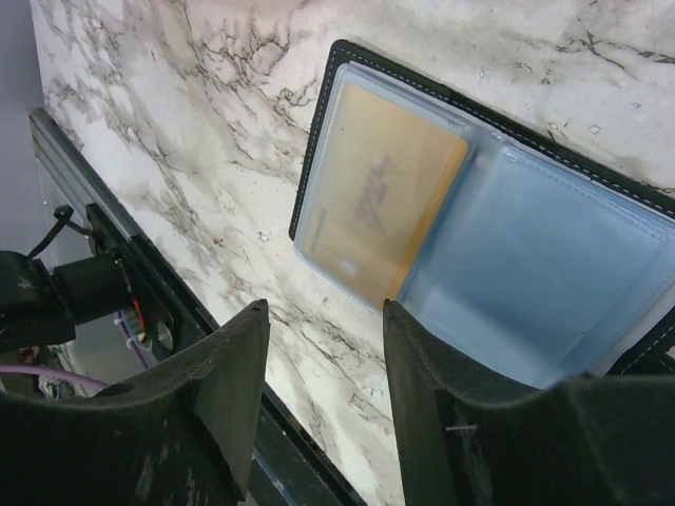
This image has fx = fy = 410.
Q1. How much distance separates the camera from the point at 193,341?
A1. 15.0 in

Q2. Please tell me the depth of the point at 99,349 as seen from the camera.
A2. 25.9 in

Q3. How far does the point at 4,137 lie from the point of view of this shot?
A3. 21.3 in

Q4. distance from camera to the point at 291,342?
A4. 10.7 in

Q5. What's the range from the camera to the point at 73,369?
A5. 35.1 in

Q6. Where along the depth axis is the point at 404,40, counting from the camera?
A6. 6.2 in

Q7. How far is the point at 4,137 to the point at 404,40?
A7. 24.0 in

